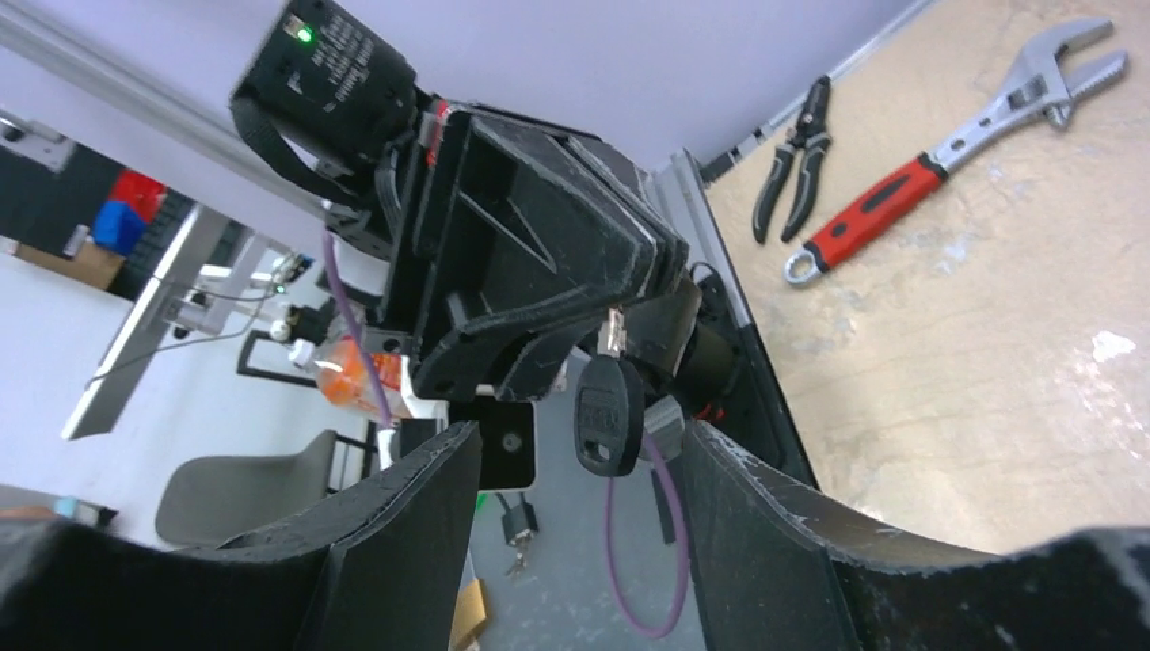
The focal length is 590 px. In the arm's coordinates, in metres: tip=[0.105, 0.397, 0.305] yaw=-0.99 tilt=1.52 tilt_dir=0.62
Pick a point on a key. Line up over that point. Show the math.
Key: at (605, 417)
Spot straight below the gripper: (580, 438)
Gap right in the image ~ 0.012 m
Gap up in the image ~ -0.001 m
Image right, in the arm's axes = (cos(yaw), sin(yaw)) = (cos(-0.99), sin(-0.99)) = (0.549, -0.836)
Image up, in the arm's axes = (-sin(yaw), cos(yaw)) = (0.836, 0.549)
Move = gap right * image right + gap up * image up = 0.012 * (0.549, -0.836) + (-0.001) * (0.836, 0.549) = (0.006, -0.011) m
Goal = tip + move = (0.105, 0.397) + (0.006, -0.011) = (0.111, 0.386) m
Distance to move = sqrt(0.006**2 + (-0.011)**2) = 0.013 m
Lined up to begin with (within 0.02 m)? 0.013 < 0.02, so yes
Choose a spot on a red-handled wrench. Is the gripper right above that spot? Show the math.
Red-handled wrench: at (936, 166)
Spot straight below the gripper: (580, 438)
Gap right in the image ~ 0.098 m
Gap up in the image ~ 0.284 m
Image right, in the arm's axes = (cos(yaw), sin(yaw)) = (cos(-0.99), sin(-0.99)) = (0.549, -0.836)
Image up, in the arm's axes = (-sin(yaw), cos(yaw)) = (0.836, 0.549)
Move = gap right * image right + gap up * image up = 0.098 * (0.549, -0.836) + 0.284 * (0.836, 0.549) = (0.291, 0.074) m
Goal = tip + move = (0.105, 0.397) + (0.291, 0.074) = (0.396, 0.471) m
Distance to move = sqrt(0.291**2 + 0.074**2) = 0.300 m
Lined up (within 0.02 m)? 0.300 >= 0.02, so no
